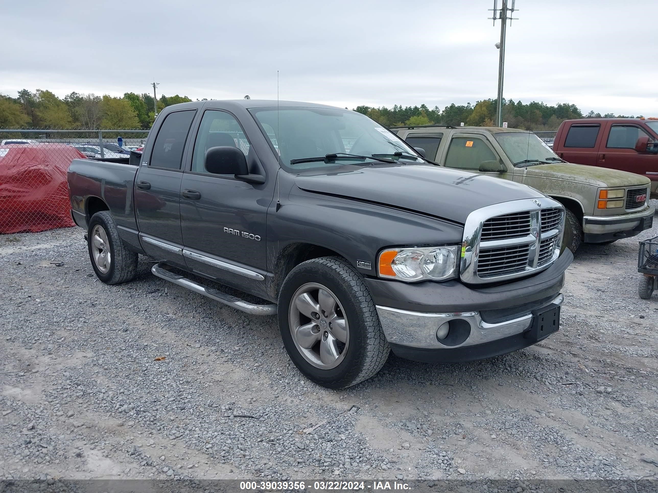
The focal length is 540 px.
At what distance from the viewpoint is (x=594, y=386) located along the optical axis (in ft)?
12.4

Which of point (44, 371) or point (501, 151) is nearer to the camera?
point (44, 371)

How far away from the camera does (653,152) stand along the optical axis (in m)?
10.4

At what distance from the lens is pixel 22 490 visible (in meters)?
2.66

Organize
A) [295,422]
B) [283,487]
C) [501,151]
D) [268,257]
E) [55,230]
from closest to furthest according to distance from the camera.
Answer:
[283,487] → [295,422] → [268,257] → [501,151] → [55,230]

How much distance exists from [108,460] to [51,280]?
4.25 metres

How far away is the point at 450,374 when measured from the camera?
3945 mm

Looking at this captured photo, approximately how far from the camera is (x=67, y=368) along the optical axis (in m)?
4.02

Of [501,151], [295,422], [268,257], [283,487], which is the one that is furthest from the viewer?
[501,151]

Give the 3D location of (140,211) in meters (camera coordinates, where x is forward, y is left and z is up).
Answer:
(5.28, 1.84, 0.34)

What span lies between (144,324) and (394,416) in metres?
2.64

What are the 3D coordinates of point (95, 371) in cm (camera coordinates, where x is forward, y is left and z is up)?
(396, 170, -91)

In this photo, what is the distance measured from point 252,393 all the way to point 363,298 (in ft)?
3.53

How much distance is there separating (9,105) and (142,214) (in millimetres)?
75376

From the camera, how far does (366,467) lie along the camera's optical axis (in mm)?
2848

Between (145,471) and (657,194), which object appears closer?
(145,471)

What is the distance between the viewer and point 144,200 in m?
5.17

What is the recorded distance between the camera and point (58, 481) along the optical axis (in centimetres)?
273

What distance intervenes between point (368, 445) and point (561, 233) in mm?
2178

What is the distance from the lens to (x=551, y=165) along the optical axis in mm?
8102

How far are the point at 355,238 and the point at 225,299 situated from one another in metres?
1.49

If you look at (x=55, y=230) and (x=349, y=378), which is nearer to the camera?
(x=349, y=378)

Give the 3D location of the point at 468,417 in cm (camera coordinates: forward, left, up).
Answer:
(337, -86, -106)
